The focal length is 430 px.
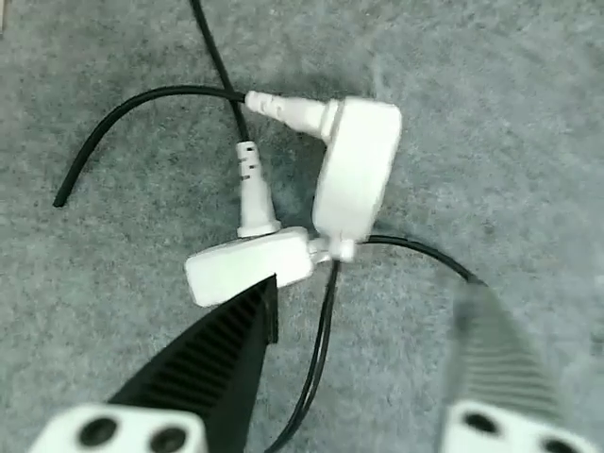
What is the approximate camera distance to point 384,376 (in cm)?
18.5

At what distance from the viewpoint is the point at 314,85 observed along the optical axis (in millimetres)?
174

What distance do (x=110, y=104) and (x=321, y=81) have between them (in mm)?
97

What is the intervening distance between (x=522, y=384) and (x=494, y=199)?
0.096 m

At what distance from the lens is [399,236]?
17.5 cm

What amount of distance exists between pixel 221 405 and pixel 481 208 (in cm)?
12.7

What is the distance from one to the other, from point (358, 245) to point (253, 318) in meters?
0.080

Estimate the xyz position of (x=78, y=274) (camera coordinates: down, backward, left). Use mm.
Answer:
(23, -212, 110)

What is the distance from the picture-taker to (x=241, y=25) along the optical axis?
0.177 m

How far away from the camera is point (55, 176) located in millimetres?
206

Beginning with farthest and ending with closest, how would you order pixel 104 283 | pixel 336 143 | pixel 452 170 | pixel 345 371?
1. pixel 104 283
2. pixel 345 371
3. pixel 452 170
4. pixel 336 143

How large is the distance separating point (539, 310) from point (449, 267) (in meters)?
0.039

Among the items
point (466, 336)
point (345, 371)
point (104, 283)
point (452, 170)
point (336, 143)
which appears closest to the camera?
point (466, 336)

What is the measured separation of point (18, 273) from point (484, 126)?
23.0 cm

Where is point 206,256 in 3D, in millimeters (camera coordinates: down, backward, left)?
(11, -166, 37)

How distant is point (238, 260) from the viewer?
6.45 inches

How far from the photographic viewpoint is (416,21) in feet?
0.534

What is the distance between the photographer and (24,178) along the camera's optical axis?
0.210 meters

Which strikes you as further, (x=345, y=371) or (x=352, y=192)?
(x=345, y=371)

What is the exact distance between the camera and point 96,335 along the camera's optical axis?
8.44 inches

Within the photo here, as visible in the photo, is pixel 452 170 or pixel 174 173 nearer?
pixel 452 170

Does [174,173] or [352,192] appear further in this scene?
[174,173]

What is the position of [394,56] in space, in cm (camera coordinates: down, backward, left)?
(-6.6, -16.6, -3.6)
